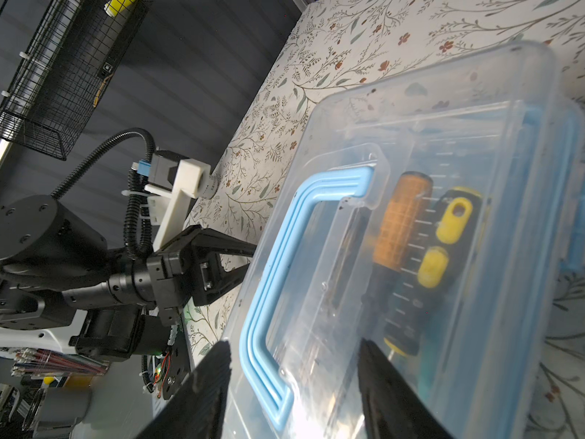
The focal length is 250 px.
<question>Distance of the blue handle at pixel (336, 180) from the lens, in centimetres?</question>
<answer>15.5 centimetres</answer>
<question>Order pixel (266, 369) and pixel (32, 211) by distance to the camera: which is closest?</question>
<answer>Pixel (266, 369)</answer>
<question>More than 100 centimetres between the camera and pixel (140, 96)?</question>
<answer>No</answer>
<question>Find the depth of pixel (540, 367). Give it in centimetres.</question>
<answer>14.8 centimetres</answer>
<question>Give me the depth of pixel (574, 388). Give it in centimetres.</question>
<answer>13.7 centimetres</answer>
